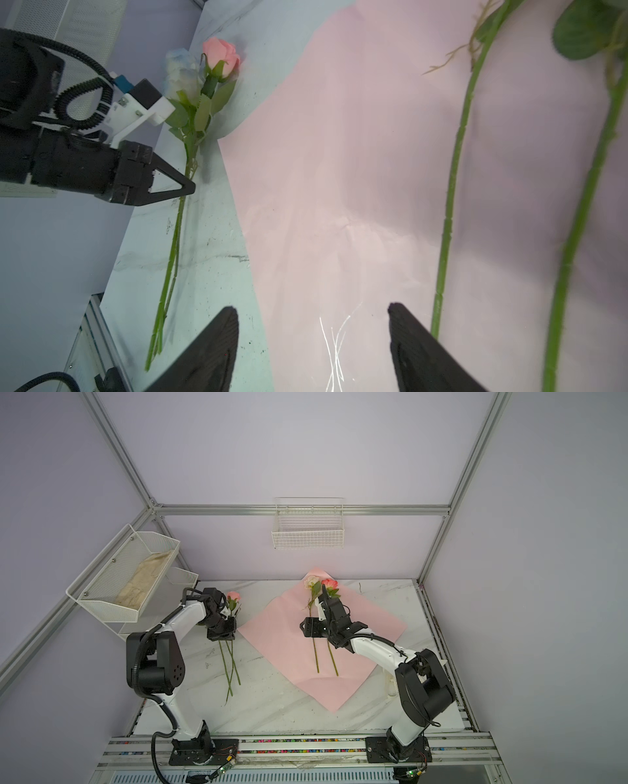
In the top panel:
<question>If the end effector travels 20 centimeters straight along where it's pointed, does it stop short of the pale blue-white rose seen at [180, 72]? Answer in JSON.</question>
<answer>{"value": true}</answer>
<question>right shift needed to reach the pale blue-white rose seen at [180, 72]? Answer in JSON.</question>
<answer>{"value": false}</answer>
